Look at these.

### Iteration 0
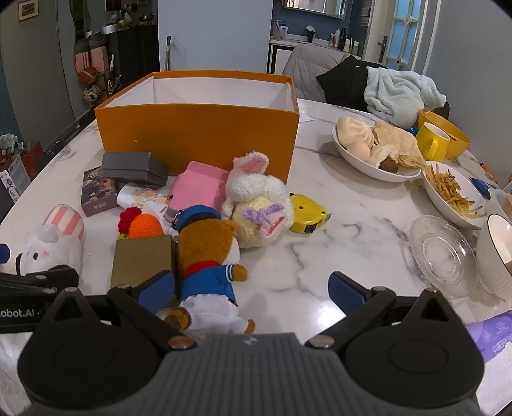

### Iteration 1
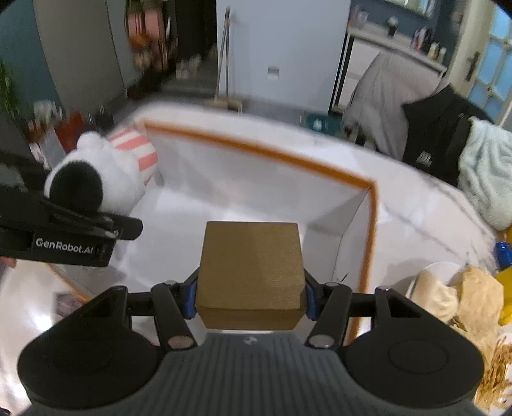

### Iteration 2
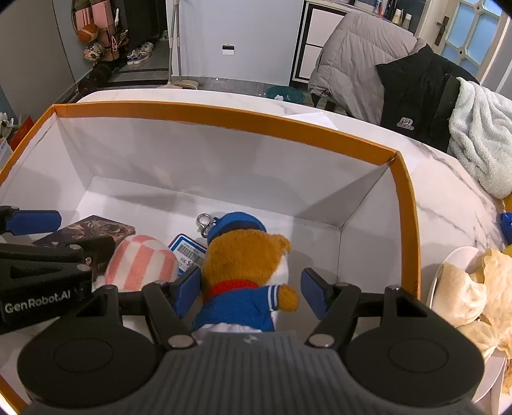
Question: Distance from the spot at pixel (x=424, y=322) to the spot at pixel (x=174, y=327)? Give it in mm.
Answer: Straight line: 81 millimetres.

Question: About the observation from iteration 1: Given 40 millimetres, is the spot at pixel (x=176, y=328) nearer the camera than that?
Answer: No.

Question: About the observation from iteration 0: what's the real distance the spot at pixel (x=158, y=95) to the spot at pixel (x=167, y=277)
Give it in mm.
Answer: ~472 millimetres

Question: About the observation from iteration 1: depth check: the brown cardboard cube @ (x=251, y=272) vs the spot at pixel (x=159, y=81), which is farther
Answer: The spot at pixel (x=159, y=81) lies farther out.

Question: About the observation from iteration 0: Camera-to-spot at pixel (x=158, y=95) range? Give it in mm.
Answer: 430 millimetres, roughly.

